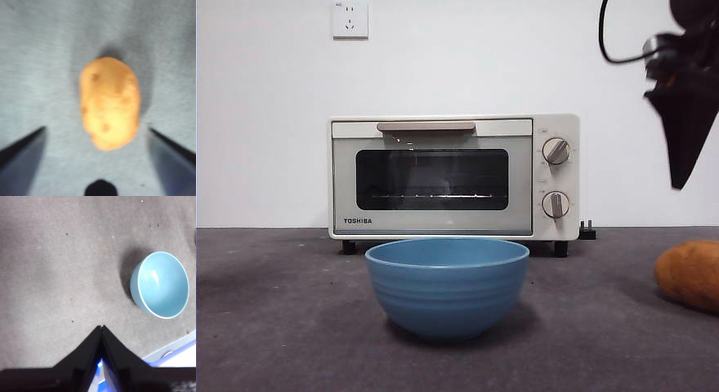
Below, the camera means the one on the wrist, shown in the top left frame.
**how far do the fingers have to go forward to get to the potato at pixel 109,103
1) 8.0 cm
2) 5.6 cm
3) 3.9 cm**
3)

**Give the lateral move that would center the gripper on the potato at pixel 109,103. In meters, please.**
right 0.010 m

